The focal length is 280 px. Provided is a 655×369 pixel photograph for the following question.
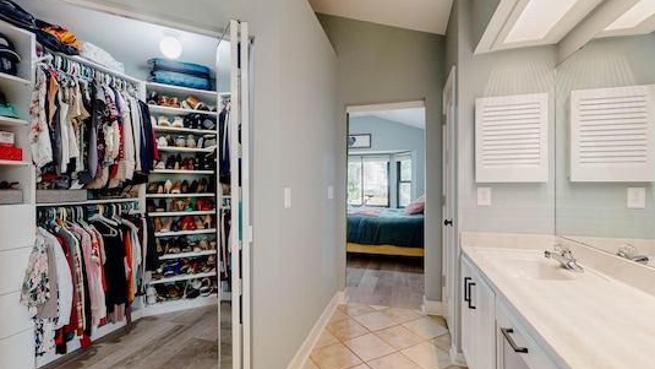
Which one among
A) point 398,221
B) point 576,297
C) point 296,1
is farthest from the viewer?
point 398,221

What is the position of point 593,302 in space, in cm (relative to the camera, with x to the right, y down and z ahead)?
(101, 45, 111)

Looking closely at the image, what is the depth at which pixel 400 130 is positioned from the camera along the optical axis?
7533 millimetres

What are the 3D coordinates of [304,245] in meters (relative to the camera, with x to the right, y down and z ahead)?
(-0.18, 0.46, 2.12)

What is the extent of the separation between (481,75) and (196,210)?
9.38ft

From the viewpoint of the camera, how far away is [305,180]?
2.12 m

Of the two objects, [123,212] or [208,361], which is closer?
[208,361]

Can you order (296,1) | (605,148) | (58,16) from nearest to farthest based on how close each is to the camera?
(605,148) → (296,1) → (58,16)

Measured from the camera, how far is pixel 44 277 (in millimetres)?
1834

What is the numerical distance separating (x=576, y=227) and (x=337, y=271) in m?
2.10

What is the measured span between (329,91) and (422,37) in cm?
113

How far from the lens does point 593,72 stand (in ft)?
5.25

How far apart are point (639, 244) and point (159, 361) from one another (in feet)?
9.76

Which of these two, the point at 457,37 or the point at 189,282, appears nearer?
the point at 457,37

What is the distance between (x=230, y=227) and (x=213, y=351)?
1.39m

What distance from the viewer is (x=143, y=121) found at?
2585 mm

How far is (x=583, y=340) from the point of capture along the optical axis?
0.82 m

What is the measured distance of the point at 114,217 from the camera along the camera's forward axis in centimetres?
249

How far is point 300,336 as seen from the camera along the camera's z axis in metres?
2.04

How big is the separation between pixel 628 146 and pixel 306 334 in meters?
2.25

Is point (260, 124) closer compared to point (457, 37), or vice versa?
point (260, 124)

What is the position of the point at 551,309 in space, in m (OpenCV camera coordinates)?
(0.80, 0.45, 1.03)

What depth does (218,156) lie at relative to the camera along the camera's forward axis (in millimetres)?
1652
